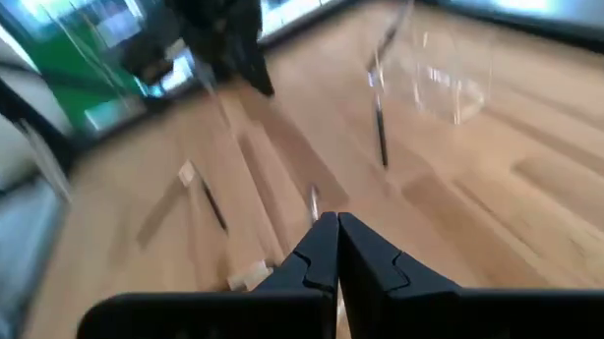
Pixel <197, 233> sits 0.382 m from the camera.
Along the camera's viewing axis, pixel <189, 153> is 0.515 m out.
From pixel <197, 233> to pixel <56, 229> it is 0.283 m.
